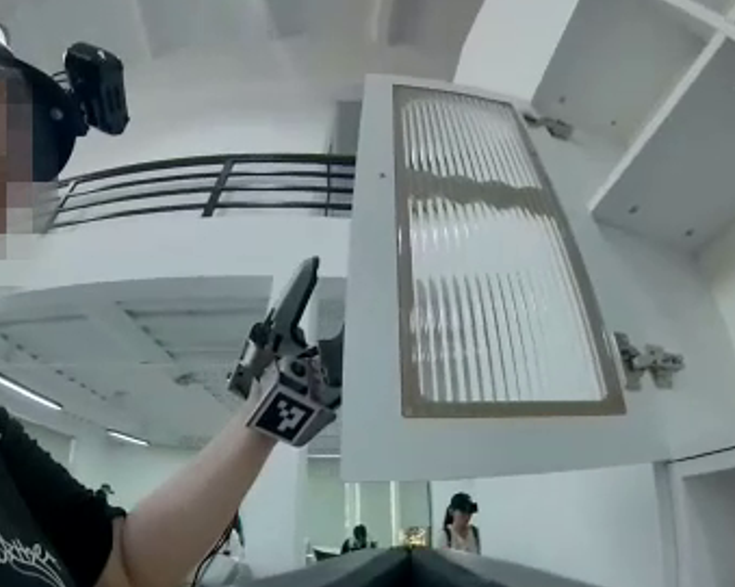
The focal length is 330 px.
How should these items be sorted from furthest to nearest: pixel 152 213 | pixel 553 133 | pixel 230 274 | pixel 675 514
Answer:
pixel 152 213 → pixel 230 274 → pixel 553 133 → pixel 675 514

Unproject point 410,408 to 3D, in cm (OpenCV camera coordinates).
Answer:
(3.1, 8.3, 22.5)

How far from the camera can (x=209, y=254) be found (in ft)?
6.112

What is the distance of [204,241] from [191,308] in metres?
0.861

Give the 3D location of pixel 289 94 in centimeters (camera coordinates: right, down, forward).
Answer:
(-85.9, -218.8, 350.3)

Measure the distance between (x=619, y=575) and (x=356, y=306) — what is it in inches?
28.44

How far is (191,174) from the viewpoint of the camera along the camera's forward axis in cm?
255.0

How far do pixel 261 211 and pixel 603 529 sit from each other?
2568 millimetres

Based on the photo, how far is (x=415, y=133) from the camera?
450mm

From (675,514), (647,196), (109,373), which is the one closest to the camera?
(675,514)

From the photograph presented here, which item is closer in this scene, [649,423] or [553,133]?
[649,423]

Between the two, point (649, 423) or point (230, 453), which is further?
point (230, 453)

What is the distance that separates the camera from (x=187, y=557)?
0.881 ft

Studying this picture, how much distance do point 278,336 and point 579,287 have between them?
0.318 metres

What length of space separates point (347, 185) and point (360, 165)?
2.346m

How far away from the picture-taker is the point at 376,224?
1.096ft

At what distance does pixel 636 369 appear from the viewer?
9.86 inches

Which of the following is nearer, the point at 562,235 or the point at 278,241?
the point at 562,235

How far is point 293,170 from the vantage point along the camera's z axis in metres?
2.674

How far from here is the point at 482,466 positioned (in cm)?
20.0

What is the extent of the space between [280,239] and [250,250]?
0.593 ft

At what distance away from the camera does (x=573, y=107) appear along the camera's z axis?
0.549 meters

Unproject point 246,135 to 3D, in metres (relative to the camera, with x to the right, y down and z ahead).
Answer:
(-1.138, -1.521, 3.073)
